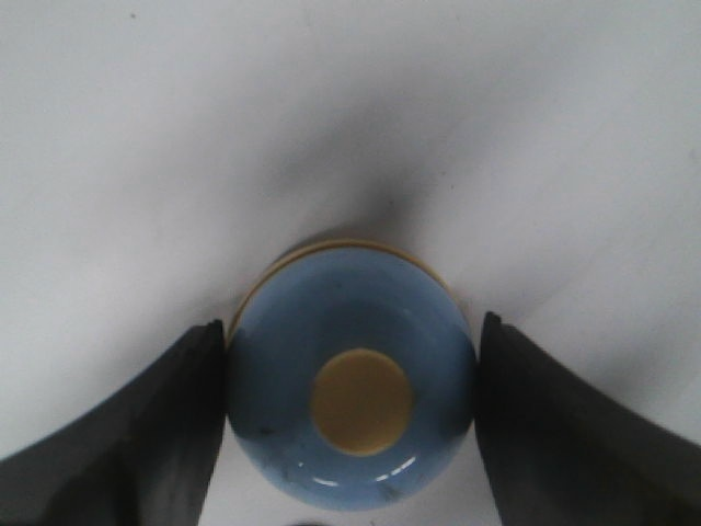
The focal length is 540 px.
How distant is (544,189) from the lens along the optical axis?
151 mm

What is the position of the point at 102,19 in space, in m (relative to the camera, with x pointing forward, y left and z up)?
(0.141, 0.065, 0.057)

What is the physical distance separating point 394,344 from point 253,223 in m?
0.058

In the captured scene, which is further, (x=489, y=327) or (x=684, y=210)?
(x=684, y=210)

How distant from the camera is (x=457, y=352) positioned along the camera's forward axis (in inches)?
4.33

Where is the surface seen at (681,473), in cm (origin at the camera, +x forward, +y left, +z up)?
(6.5, -4.0, -2.8)

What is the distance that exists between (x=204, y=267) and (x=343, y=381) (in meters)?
0.058

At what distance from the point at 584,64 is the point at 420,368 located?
0.103m

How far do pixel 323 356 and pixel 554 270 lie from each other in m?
0.080

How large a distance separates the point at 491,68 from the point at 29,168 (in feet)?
0.411

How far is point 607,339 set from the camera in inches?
5.99

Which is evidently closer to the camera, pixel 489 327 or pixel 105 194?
pixel 489 327

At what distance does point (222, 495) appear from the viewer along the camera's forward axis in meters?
0.142

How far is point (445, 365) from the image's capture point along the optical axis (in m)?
0.107

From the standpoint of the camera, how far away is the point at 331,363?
10.2 cm

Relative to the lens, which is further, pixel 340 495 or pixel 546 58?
pixel 546 58

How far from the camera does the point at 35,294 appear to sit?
0.453 feet

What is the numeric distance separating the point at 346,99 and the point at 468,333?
71 mm

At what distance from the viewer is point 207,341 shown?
0.354 ft

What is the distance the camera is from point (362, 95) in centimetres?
14.7

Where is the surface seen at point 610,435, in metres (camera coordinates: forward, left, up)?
(0.074, -0.035, -0.027)
